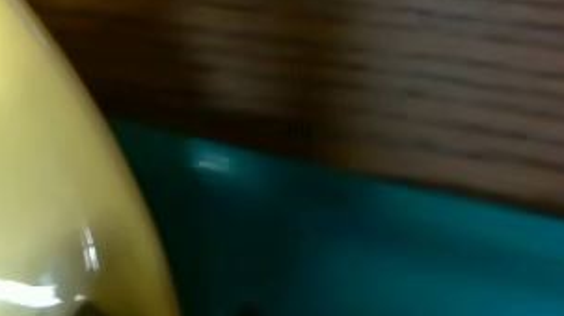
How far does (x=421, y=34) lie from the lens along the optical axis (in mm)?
104

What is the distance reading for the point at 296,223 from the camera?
0.105 meters

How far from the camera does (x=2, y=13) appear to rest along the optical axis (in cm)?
10.0

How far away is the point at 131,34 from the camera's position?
103 millimetres

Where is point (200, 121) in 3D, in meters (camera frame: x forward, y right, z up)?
(0.105, -0.015, 0.006)

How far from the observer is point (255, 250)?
106 millimetres

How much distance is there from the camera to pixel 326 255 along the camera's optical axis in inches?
4.16

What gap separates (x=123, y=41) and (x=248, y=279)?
0.153 feet

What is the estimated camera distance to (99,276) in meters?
0.102

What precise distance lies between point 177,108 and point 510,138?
0.055m

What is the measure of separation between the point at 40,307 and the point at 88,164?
0.027m

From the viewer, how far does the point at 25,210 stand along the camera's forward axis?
0.100m

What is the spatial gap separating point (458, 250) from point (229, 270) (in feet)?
0.122

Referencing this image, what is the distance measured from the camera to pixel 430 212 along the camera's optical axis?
0.105 m

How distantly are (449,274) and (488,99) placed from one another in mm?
29

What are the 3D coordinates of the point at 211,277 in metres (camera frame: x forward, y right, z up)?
(0.106, -0.013, -0.021)

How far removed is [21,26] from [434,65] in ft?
0.234

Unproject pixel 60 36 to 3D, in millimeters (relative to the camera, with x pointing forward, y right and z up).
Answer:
(102, -40, 22)
